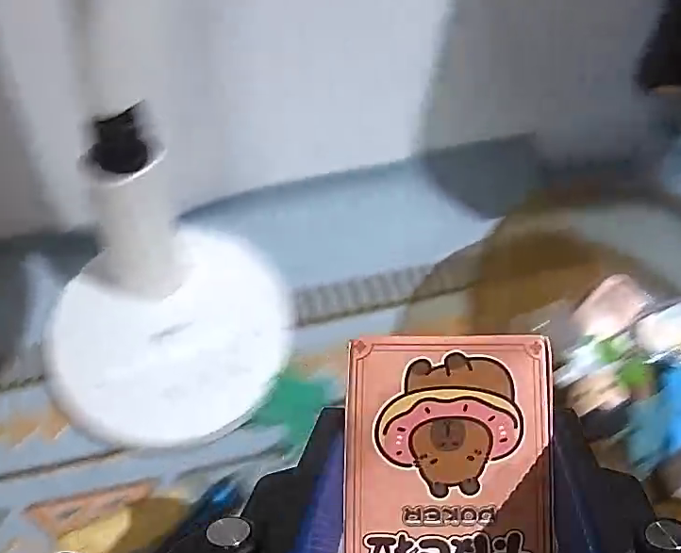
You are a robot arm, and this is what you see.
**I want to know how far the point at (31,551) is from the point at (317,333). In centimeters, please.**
22.8 cm

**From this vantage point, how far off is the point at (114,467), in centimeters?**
30.7 cm

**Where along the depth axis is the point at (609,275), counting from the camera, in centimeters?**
40.6 cm

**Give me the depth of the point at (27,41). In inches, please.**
11.2 in

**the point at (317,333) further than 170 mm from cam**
yep

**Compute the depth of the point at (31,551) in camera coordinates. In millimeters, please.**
268 mm

